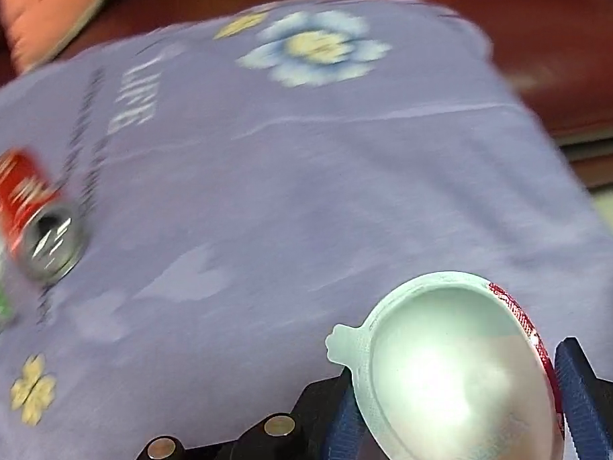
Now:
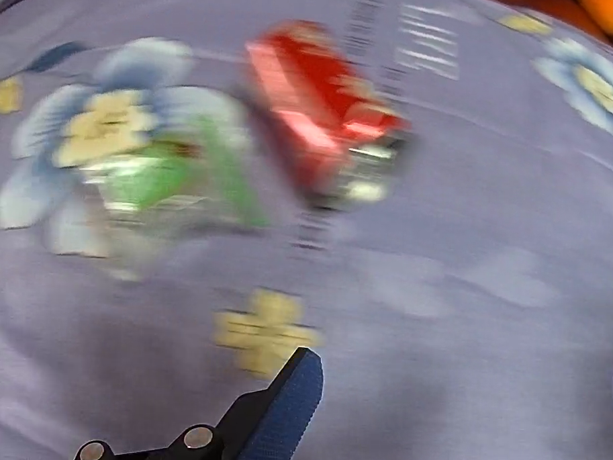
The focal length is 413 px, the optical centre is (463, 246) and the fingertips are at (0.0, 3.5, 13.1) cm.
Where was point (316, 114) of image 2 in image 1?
[6, 224]
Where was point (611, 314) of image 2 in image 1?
[296, 272]
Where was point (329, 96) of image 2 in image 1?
[10, 207]
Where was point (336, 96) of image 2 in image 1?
[11, 205]
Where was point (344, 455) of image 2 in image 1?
out of view
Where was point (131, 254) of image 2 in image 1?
out of view
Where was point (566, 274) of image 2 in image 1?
[246, 251]
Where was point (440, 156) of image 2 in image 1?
[134, 195]
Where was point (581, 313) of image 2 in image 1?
[261, 284]
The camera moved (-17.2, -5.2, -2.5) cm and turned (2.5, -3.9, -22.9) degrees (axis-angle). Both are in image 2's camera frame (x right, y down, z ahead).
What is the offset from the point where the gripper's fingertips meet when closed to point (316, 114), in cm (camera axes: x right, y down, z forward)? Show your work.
Same point in image 1: (6, 224)
Lens distortion: too large to triangulate
Depth by eye ≈ 17.5 cm
Right of the camera ≈ -6.8 cm
Down from the camera ≈ -6.1 cm
Offset = (right, down, depth) - fingertips = (-6.8, -6.1, 17.5) - (0.0, 3.5, 13.1) = (-6.8, -9.6, 4.4) cm
Between the fingers? no
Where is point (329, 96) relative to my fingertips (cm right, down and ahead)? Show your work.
Same point in image 1: (10, 207)
Lens distortion: too large to triangulate
Depth by eye ≈ 17.5 cm
Right of the camera ≈ -6.2 cm
Down from the camera ≈ -6.9 cm
Offset = (right, down, depth) - fingertips = (-6.2, -6.9, 17.5) - (0.0, 3.5, 13.1) = (-6.2, -10.4, 4.4) cm
Between the fingers? no
